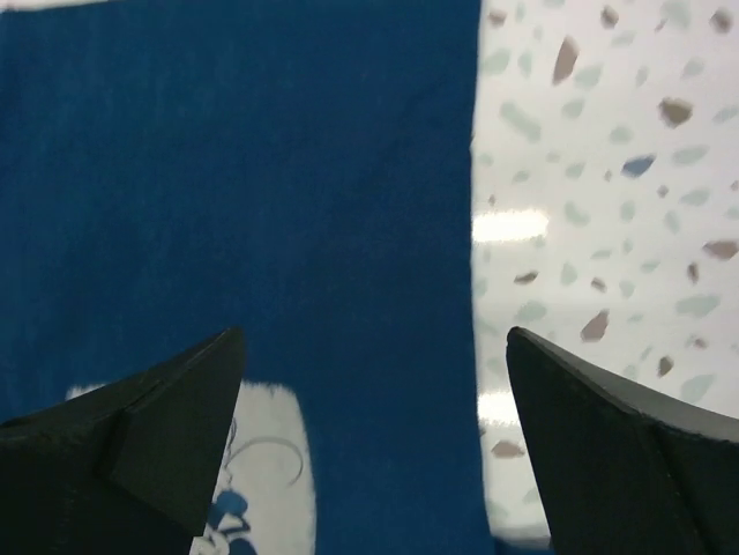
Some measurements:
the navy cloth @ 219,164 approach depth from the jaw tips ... 17.2 cm
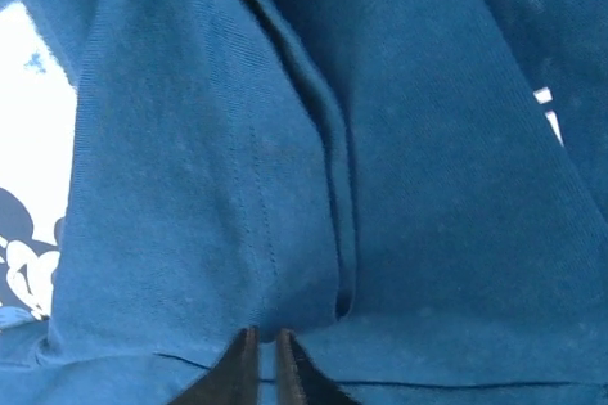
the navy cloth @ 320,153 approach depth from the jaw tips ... 2.5 cm
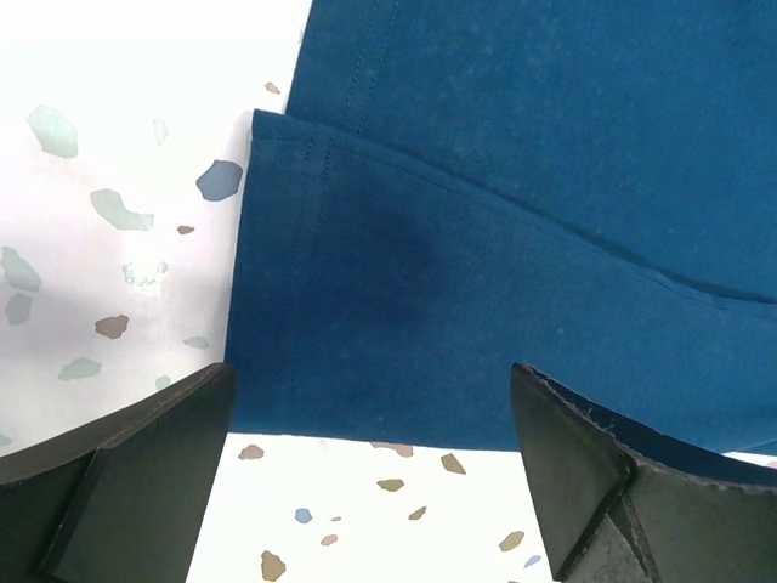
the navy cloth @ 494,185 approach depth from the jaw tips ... 7.3 cm
